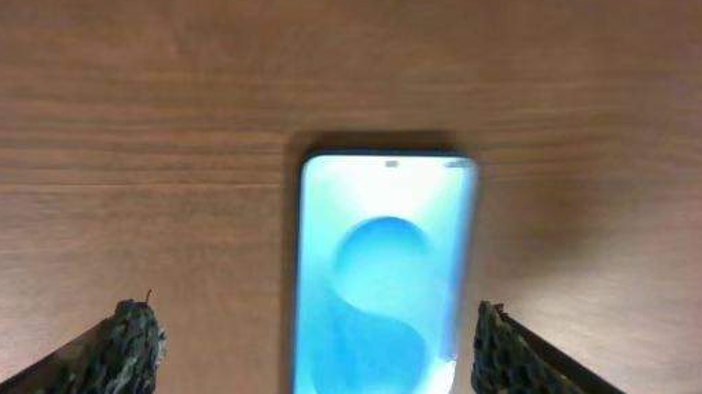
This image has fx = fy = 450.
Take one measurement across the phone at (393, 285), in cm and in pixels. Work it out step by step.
Physical size ~ 7.0 cm
Edge pixels: (296, 282), (460, 288)
Size in pixels = sqrt((460 - 296)**2 + (288 - 282)**2) = 164 px
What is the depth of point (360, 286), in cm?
18.0
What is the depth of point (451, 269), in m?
0.18
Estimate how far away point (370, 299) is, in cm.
18.2
